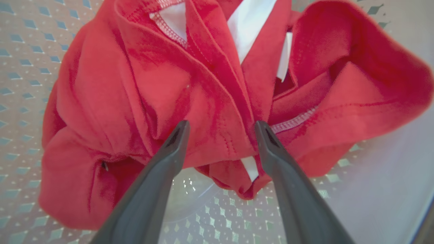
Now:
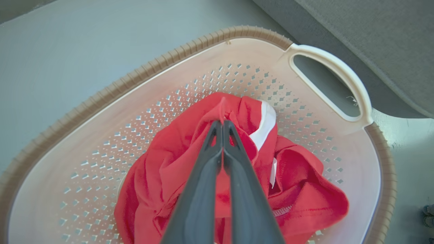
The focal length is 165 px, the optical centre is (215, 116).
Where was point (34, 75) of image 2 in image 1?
out of view
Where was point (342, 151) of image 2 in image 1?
[391, 27]
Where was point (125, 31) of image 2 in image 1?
out of view
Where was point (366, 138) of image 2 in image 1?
out of view
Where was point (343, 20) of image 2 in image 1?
out of view
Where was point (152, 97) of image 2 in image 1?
out of view
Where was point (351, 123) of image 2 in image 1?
out of view
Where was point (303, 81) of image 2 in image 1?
out of view
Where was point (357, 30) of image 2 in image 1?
out of view
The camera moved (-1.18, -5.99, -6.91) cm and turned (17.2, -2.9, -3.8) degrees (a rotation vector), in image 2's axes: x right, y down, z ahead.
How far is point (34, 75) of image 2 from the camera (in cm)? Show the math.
Match in image 1: out of view, so can't triangulate
Depth: about 24.5 cm
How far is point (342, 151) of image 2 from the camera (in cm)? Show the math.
Match in image 1: (391, 27)
Lens distortion: too large to triangulate
Depth: about 18.2 cm
